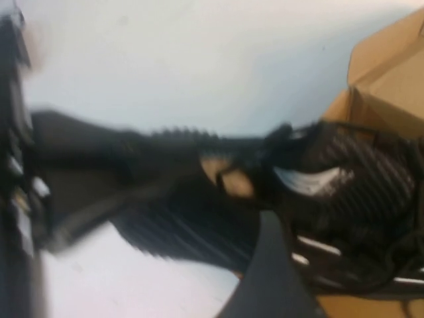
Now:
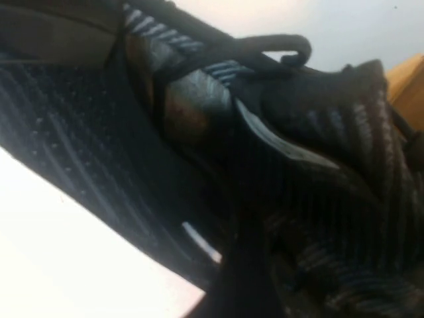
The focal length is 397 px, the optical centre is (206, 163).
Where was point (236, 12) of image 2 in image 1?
[200, 99]
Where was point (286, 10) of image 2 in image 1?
[238, 81]
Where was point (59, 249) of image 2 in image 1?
out of view
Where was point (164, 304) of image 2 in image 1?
out of view
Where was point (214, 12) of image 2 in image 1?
[183, 105]
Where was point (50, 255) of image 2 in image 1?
out of view
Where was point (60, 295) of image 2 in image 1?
out of view
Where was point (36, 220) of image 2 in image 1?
out of view
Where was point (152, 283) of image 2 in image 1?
out of view
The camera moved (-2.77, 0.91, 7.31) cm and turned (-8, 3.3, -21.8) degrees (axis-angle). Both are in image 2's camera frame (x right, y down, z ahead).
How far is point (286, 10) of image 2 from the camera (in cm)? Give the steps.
Match in image 1: (238, 81)
Lens distortion: small
With the camera's turn undone = (238, 81) rotated by (8, -3.3, 21.8) degrees = (256, 37)
Shift in x = 256 - 286 = -30 px
Pixels from centre = 256 - 206 = 50 px
Depth = (focal length × move right - pixels from centre × move ahead) / shift = (397 × (-2.77) - 50 × 7.31) / (-30) = (-1099.69 - 365.5) / (-30) = -1465.19 / (-30) = 48.8 cm
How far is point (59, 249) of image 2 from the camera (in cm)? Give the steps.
Match in image 1: out of view, so can't triangulate
Estimated depth ≈ 41.7 cm
